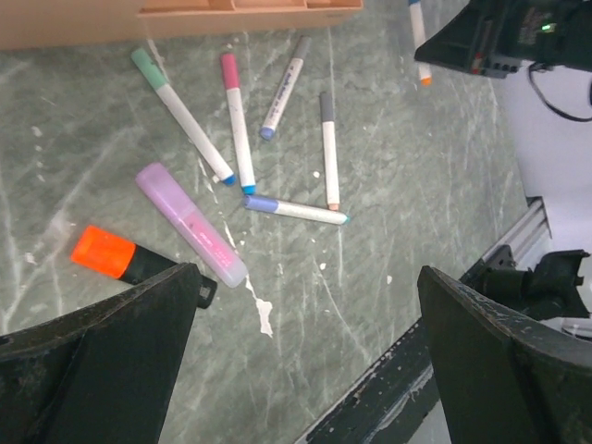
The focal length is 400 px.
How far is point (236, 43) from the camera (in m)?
0.362
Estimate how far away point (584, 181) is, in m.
0.734
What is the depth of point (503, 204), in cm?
69.5
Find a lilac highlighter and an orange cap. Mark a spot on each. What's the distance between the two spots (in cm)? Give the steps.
Lilac highlighter: pixel (190, 225), depth ≈ 30.7 cm
Orange cap: pixel (104, 252), depth ≈ 26.7 cm
Offset in the image plane ≈ 4.8 cm
Depth offset = 30.7 - 26.7 = 4.0 cm
Distance = sqrt(offset in the image plane^2 + depth offset^2) = sqrt(4.8^2 + 4.0^2) = 6.2 cm
